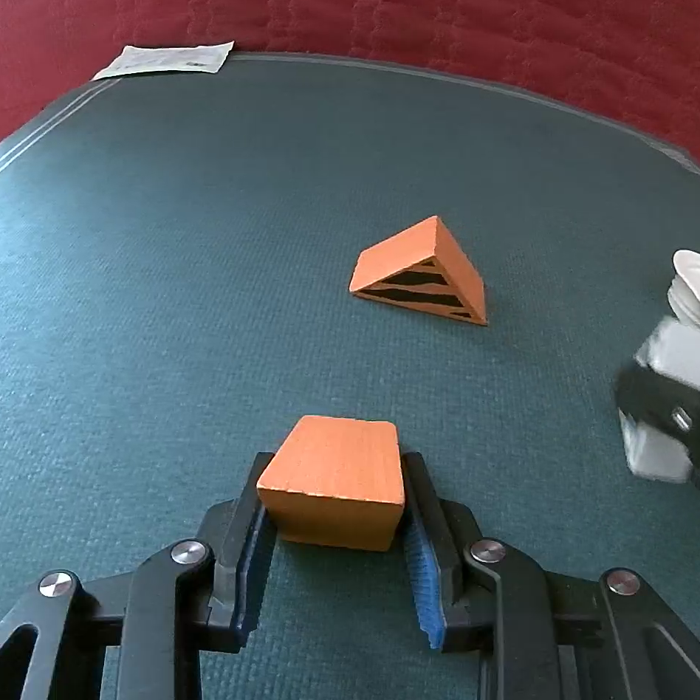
**Question:** Seen from the camera, does reaching the paper slip from its right put the hand between the orange rectangular block at (334, 489) and the paper slip?
**Answer:** yes

**Question:** Which of the paper slip or the orange rectangular block at (334, 489) could be slid left, as the camera sees it, without getting any closer to the other?
**Answer:** the paper slip

**Question:** Moving the orange rectangular block at (334, 489) and the paper slip only sideways so that one eclipses the other as seen from the camera, which does the eclipsing, the orange rectangular block at (334, 489) or the paper slip?
**Answer:** the orange rectangular block

